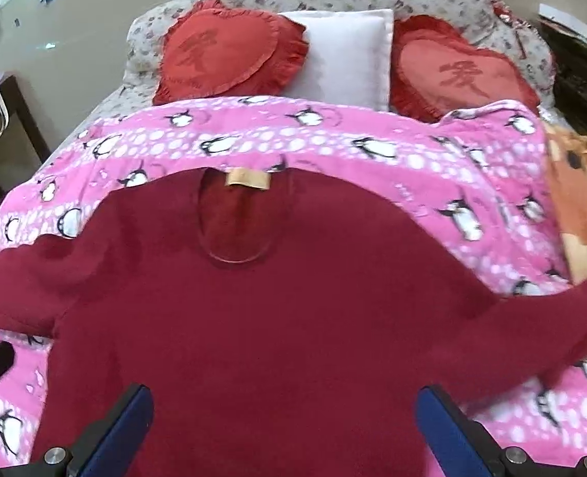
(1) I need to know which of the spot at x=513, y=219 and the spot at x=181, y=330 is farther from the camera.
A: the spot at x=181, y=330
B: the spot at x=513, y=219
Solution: B
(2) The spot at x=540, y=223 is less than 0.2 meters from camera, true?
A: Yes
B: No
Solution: B
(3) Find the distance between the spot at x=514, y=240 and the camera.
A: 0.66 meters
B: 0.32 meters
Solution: B
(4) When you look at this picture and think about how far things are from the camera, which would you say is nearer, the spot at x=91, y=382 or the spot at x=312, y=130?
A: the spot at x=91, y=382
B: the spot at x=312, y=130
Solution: A
